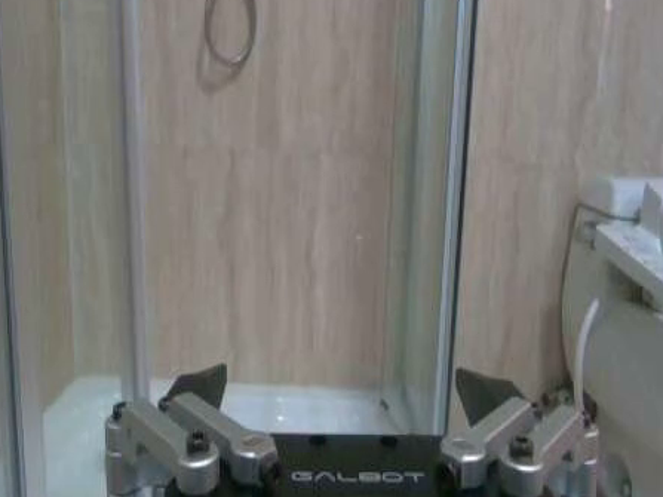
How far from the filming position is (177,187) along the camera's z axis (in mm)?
1126

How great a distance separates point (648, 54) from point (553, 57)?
230mm

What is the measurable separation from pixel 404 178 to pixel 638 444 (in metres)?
0.632

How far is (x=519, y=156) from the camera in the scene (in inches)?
45.94

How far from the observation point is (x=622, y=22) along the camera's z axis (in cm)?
113.6

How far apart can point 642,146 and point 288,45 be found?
2.867 feet

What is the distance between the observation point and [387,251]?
1.168 meters

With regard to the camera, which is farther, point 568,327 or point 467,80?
point 568,327

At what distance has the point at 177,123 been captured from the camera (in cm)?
110.5

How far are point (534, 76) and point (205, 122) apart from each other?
0.781 m

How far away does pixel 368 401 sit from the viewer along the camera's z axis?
3.859 ft

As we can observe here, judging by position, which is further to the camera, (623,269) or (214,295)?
(214,295)

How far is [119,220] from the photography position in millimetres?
381

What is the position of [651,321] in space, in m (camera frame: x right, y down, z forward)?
(0.566, 0.096, 0.873)

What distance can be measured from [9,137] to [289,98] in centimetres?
80.4

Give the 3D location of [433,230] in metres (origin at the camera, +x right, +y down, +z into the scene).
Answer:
(0.178, -0.025, 0.853)

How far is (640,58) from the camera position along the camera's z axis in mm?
1150

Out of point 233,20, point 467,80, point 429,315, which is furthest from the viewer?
point 233,20

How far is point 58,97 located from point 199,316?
1.629 ft

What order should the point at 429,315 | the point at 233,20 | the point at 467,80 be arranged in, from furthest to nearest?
the point at 233,20
the point at 429,315
the point at 467,80

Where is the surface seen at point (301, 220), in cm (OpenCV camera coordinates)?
(-7.3, -5.3, 115.1)

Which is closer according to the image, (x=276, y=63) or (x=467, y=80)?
(x=467, y=80)

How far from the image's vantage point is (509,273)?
47.39 inches
